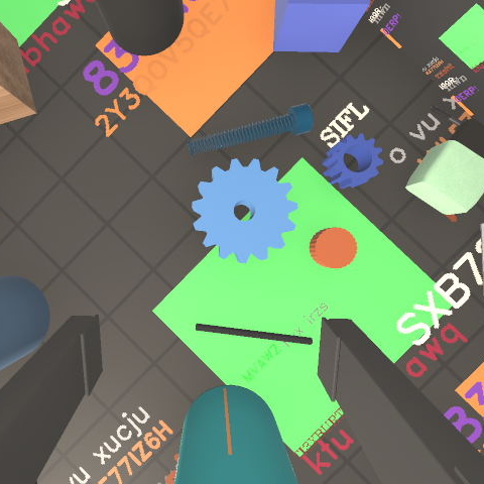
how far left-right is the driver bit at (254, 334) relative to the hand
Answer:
26mm to the right
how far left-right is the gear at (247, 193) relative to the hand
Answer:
20mm to the right
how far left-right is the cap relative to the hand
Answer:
67mm to the right
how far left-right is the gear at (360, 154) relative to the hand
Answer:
84mm to the right
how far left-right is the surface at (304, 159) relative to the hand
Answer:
55mm to the right
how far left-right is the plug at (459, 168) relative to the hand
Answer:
127mm to the right
